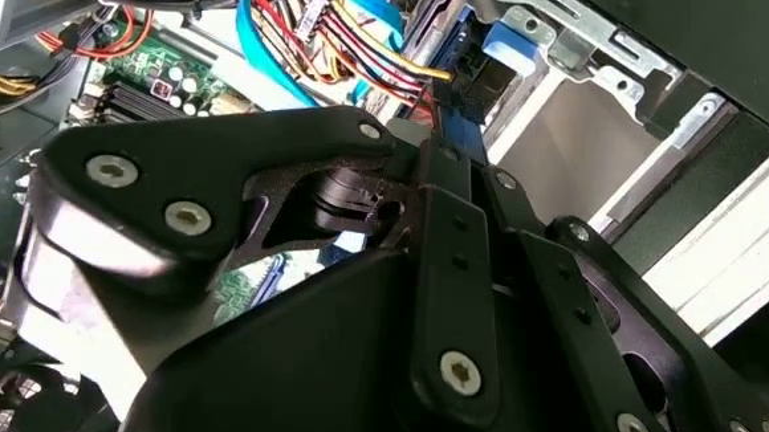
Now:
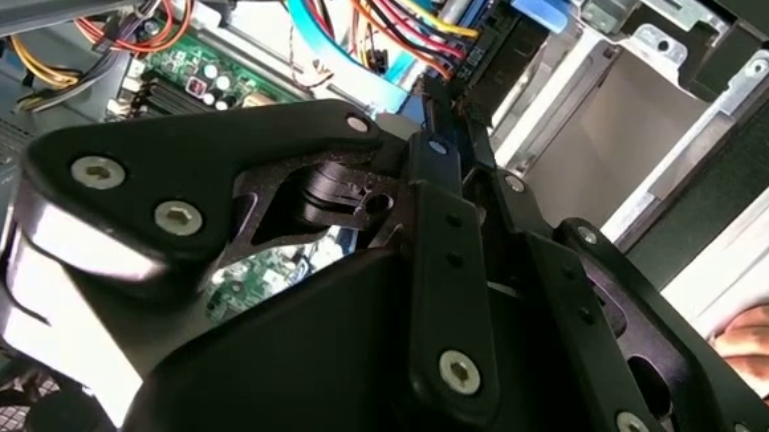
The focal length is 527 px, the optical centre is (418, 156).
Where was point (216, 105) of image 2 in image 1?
[184, 107]
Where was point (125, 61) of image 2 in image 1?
[84, 63]
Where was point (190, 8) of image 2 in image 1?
[151, 12]
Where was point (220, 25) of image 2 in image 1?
[183, 25]
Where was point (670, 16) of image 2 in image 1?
[629, 65]
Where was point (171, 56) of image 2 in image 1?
[133, 58]
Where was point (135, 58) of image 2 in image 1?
[96, 61]
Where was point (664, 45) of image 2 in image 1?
[624, 84]
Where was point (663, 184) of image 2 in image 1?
[620, 209]
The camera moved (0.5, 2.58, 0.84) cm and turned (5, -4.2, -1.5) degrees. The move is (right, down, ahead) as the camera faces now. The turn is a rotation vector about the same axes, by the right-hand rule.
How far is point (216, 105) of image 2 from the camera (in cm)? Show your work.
Same point in image 1: (184, 107)
Lens distortion: small
Corrected for the turn = (184, 107) rotated by (-5, 4.2, 1.5) degrees = (231, 148)
Parallax in y = 148 − 105 = 43 px
Pixels from centre = 148 − 156 = -8 px
Depth = (focal length × move down − pixels from centre × move ahead) / parallax = (527 × 2.58 − (-8) × 0.84) / 43 = (1359.66 − (-6.72)) / 43 = 1366.38 / 43 = 31.8 cm
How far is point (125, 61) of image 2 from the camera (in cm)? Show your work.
Same point in image 1: (84, 63)
Lens distortion: small
Corrected for the turn = (84, 63) rotated by (-5, 4.2, 1.5) degrees = (141, 105)
Parallax in y = 105 − 61 = 44 px
Pixels from centre = 105 − 156 = -51 px
Depth = (focal length × move down − pixels from centre × move ahead) / parallax = (527 × 2.58 − (-51) × 0.84) / 44 = (1359.66 − (-42.84)) / 44 = 1402.5 / 44 = 31.9 cm
